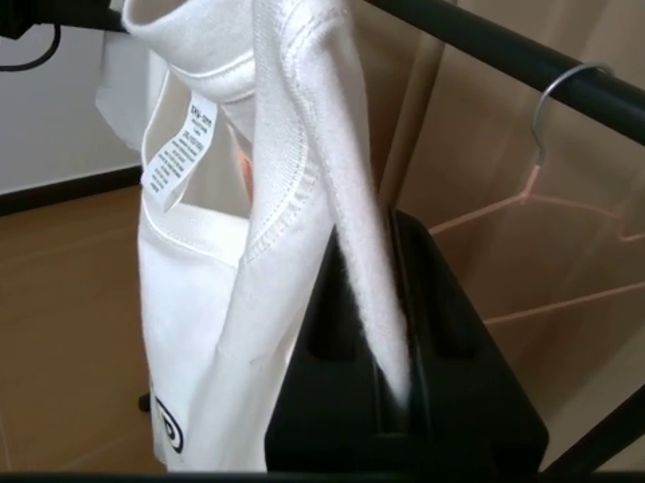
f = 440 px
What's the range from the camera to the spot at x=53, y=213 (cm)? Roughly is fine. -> 171
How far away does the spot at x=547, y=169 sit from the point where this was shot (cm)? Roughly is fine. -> 54
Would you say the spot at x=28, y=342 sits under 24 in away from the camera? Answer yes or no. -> no
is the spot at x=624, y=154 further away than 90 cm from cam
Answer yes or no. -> no
